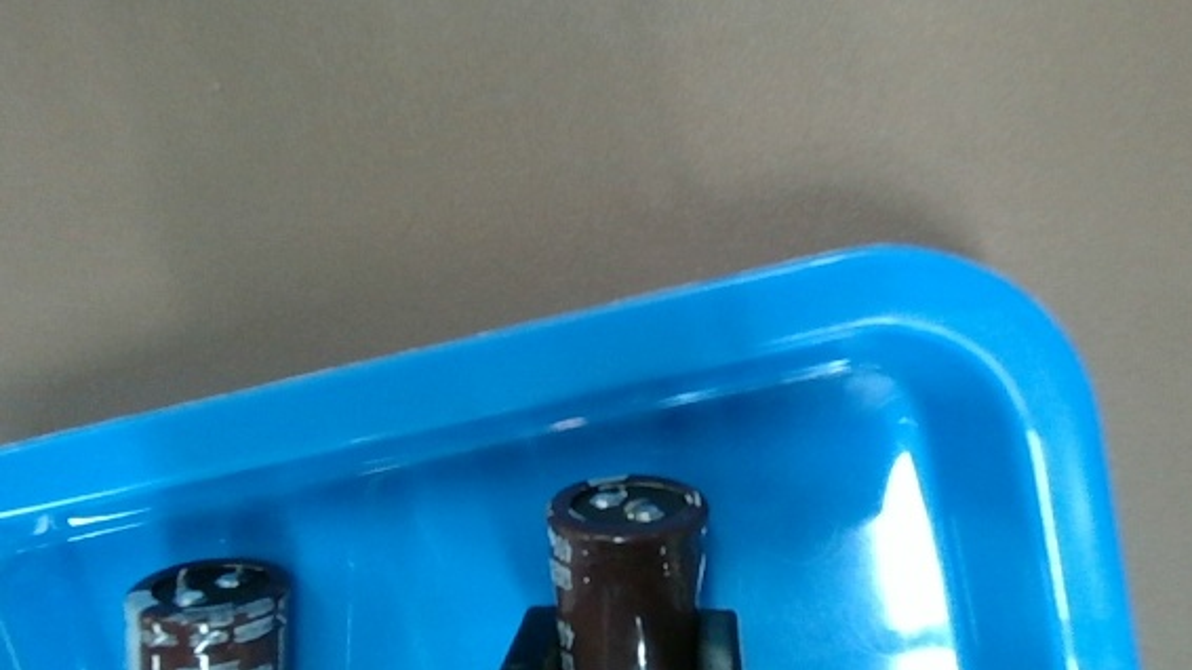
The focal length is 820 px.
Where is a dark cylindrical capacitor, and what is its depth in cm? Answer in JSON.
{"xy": [624, 536], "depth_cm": 13.7}
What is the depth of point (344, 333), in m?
0.174
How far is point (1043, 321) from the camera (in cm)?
13.0
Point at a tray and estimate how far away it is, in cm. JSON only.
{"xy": [877, 411], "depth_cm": 16.4}
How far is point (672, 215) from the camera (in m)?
0.165
